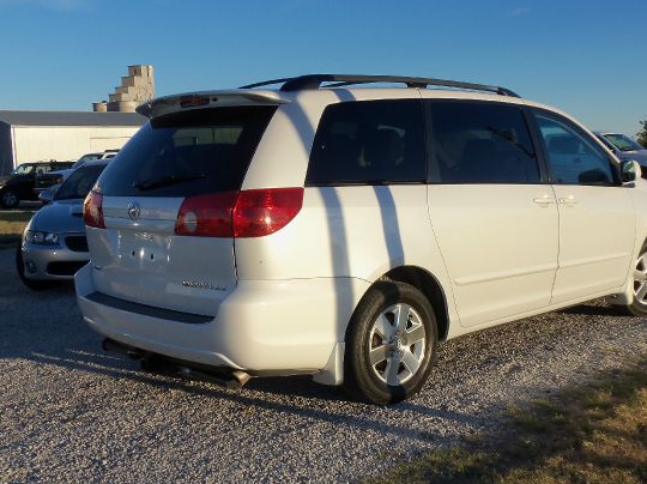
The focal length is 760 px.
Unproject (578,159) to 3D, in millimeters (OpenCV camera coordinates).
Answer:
(1984, -640, 5927)

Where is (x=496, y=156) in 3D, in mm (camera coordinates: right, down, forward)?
(1190, -589, 5237)

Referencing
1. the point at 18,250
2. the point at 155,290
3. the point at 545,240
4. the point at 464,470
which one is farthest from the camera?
the point at 18,250

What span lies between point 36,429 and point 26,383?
3.05 feet

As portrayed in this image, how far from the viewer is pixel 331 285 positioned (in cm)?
411

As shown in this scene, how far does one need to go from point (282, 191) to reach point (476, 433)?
1.63 meters

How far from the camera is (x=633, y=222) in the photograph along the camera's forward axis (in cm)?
617

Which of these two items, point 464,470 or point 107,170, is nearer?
point 464,470

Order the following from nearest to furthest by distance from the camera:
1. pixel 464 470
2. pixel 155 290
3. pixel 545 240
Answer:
pixel 464 470 → pixel 155 290 → pixel 545 240

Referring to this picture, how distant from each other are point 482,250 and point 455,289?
12.7 inches

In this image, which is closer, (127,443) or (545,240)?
(127,443)

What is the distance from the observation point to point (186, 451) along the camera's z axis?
13.0 feet

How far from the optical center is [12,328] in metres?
6.81

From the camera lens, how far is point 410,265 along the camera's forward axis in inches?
176

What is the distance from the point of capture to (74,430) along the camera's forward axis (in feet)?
14.0

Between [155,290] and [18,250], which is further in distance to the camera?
[18,250]

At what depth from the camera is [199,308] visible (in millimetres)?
4061

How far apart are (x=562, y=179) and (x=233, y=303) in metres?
2.95

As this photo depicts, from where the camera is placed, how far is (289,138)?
415cm

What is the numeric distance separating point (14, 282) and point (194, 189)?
623cm

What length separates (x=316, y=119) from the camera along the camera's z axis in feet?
14.1

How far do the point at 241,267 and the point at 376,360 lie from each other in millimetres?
1044

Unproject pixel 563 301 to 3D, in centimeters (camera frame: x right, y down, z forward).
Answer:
(180, 44, 569)
